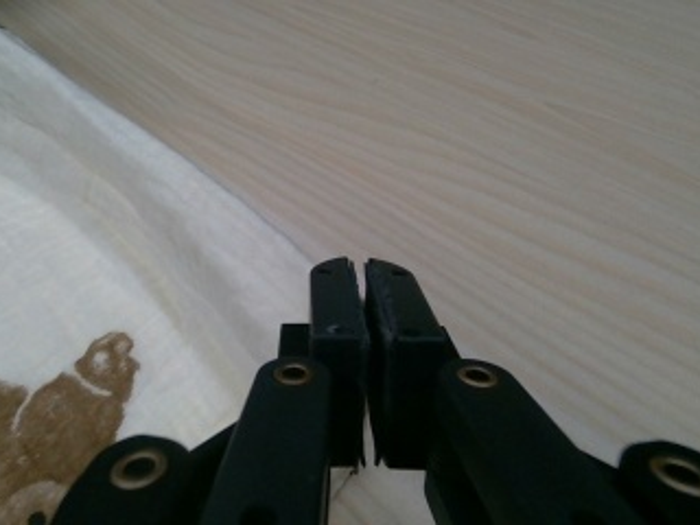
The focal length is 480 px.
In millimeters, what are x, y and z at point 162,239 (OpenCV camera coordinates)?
(-71, -9, 174)

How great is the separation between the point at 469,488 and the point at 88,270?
0.537 ft

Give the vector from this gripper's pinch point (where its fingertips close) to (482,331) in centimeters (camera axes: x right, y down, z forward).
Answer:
(4.6, 1.5, 5.4)

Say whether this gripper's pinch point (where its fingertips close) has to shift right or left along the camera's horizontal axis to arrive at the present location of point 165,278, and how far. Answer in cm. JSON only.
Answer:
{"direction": "left", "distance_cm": 6.7}

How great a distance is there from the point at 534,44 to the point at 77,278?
0.880 feet

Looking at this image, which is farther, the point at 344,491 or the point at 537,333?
the point at 537,333

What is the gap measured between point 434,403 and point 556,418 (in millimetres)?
97

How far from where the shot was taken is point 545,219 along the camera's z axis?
199 millimetres

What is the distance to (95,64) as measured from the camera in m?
0.27

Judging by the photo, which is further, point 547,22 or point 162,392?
point 547,22

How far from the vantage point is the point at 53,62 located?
27.0cm

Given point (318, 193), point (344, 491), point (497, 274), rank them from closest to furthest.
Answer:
point (344, 491), point (497, 274), point (318, 193)

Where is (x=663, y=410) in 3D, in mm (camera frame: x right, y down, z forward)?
(95, 45, 152)

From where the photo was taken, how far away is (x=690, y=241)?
0.19 meters

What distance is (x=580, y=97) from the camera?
0.25 metres

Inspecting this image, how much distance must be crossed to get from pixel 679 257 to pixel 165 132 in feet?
0.75

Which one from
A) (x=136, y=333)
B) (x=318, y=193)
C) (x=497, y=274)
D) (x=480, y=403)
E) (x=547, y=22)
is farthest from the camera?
(x=547, y=22)

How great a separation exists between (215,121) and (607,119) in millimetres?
191

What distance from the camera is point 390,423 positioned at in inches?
3.01

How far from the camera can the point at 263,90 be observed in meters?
0.25

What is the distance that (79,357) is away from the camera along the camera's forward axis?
15.2cm

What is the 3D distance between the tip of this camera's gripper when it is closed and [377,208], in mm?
94

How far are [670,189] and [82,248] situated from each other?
0.800ft

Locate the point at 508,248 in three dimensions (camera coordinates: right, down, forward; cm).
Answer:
(6.1, -0.5, 18.9)

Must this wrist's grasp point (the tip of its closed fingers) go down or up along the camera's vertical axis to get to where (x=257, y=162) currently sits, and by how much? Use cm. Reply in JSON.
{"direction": "up", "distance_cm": 5.5}

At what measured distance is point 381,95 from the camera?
250 millimetres

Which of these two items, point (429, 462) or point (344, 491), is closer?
point (429, 462)
